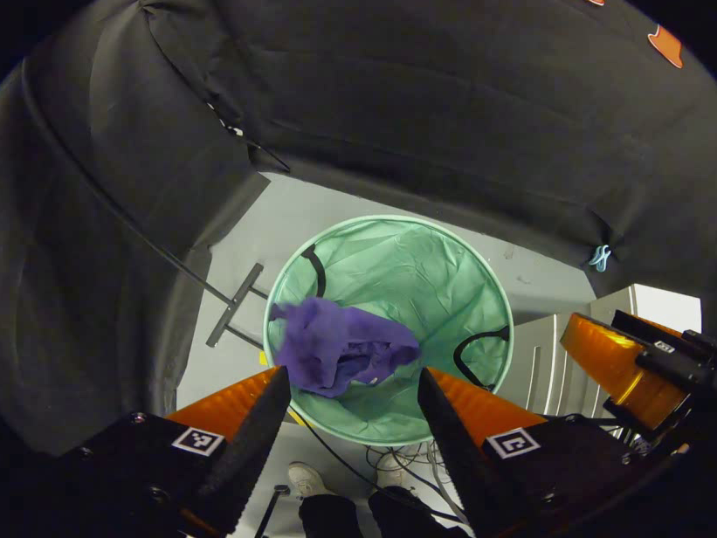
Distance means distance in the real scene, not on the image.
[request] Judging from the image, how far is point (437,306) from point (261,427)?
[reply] 383 mm
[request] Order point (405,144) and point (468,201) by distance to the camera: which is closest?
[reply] Point (405,144) is in front.
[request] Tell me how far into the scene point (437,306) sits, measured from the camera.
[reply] That's 442 mm.
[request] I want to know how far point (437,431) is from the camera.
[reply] Estimated at 109 mm.
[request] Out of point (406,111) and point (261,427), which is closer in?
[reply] The nearer one is point (261,427).
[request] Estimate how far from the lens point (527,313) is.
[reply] Estimated at 631 mm.
